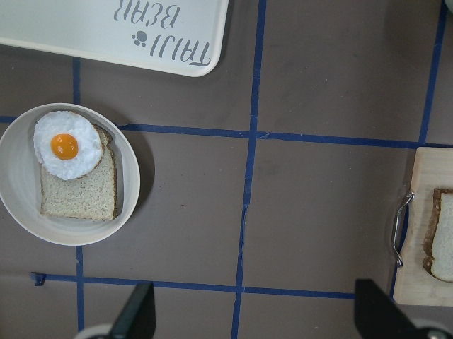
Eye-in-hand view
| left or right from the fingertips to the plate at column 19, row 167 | Left. |
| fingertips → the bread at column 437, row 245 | 16 in. |
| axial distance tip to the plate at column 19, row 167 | 12 in. |
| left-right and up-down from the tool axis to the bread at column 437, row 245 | Right by 11 in / down by 3 in. |
